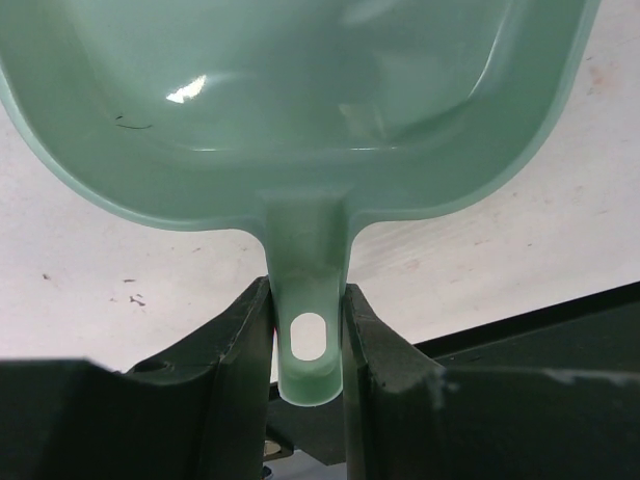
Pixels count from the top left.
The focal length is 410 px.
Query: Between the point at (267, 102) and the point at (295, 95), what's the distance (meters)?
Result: 0.009 m
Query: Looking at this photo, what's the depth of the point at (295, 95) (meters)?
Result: 0.132 m
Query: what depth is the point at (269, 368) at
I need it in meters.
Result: 0.125 m
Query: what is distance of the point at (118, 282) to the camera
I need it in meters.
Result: 0.198 m
